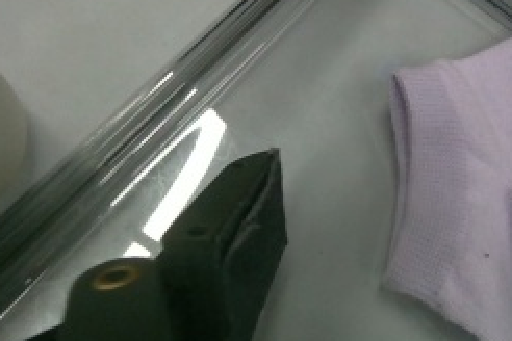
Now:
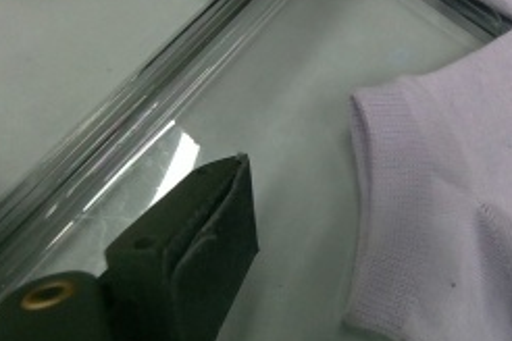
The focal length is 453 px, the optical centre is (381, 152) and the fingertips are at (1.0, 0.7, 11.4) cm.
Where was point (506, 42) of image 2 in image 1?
out of view
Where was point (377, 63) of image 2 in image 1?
[414, 46]
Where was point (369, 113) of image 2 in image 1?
[410, 92]
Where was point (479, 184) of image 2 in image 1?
[511, 163]
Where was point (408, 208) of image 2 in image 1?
[445, 183]
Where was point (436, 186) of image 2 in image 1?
[470, 164]
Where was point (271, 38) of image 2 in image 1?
[314, 21]
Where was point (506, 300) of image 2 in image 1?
out of view
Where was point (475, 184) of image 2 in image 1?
[507, 163]
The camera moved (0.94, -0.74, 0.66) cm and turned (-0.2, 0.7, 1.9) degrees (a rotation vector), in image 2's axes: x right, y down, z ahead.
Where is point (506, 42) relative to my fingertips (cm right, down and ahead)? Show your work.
Match in image 1: out of view, so can't triangulate
Estimated depth ~ 15.7 cm
Right of the camera = (x - centre x) * depth / focal length = (506 - 381) * 15.7 / 453 = 4.3 cm
Down from the camera = (y - centre y) * depth / focal length = (42 - 152) * 15.7 / 453 = -3.8 cm
From the fingertips = (right, down, depth) - fingertips = (4.3, -3.8, 15.7) - (1.0, 0.7, 11.4) = (3.3, -4.5, 4.3) cm
Would closing now pinch that exact spot? no
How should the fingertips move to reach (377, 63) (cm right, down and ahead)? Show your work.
Match in image 1: (414, 46)
Lens distortion: small
Corrected for the turn = (414, 46) rotated by (0.2, -0.7, -1.9) degrees = (405, 43)
Shift in x = 405 - 377 = 28 px
Pixels from centre = 405 - 381 = 24 px
Depth = (focal length * move right - pixels from centre * move ahead) / shift = (453 * 0.94 - 24 * 0.66) / 28 = (425.82 - 15.84) / 28 = 409.98 / 28 = 14.6 cm
Right of the camera = (x - centre x) * depth / focal length = (377 - 381) * 14.6 / 453 = -0.1 cm
Down from the camera = (y - centre y) * depth / focal length = (63 - 152) * 14.6 / 453 = -2.9 cm
From the fingertips = (right, down, depth) - fingertips = (-0.1, -2.9, 14.6) - (1.0, 0.7, 11.4) = (-1.1, -3.6, 3.2) cm
Would closing now pinch that exact spot? no
